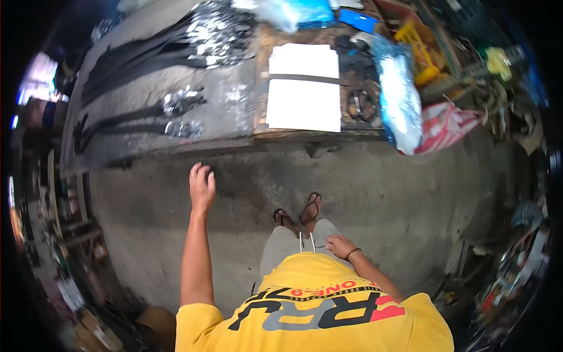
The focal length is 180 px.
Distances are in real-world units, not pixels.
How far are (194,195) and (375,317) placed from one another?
1.680ft

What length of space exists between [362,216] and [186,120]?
52.83 inches

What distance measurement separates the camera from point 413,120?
1.385 feet

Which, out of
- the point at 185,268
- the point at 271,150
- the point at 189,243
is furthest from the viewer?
the point at 271,150

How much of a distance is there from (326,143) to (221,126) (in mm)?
913

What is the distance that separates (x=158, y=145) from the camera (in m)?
0.546

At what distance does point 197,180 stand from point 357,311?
0.492 metres

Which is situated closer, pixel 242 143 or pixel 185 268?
pixel 185 268

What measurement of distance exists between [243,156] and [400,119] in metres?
1.073

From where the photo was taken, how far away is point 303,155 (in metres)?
1.313

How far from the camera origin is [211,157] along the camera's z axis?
1300mm

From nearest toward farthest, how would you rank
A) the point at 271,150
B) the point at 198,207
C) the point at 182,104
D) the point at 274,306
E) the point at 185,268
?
the point at 274,306, the point at 185,268, the point at 198,207, the point at 182,104, the point at 271,150

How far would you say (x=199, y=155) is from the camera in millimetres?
1279

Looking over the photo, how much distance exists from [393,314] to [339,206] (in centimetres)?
116.8

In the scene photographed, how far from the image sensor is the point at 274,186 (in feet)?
4.331

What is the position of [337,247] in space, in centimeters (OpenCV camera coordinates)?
(18.5, 23.3, 56.7)

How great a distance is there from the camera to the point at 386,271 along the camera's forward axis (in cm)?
128.7

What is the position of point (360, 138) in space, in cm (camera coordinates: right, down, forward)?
(26.0, -13.8, 55.8)

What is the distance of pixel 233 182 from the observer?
1317 millimetres

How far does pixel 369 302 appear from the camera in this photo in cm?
20.0

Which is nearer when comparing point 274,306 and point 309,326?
point 309,326

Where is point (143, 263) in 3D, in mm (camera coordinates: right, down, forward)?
(-1453, 869, 1290)
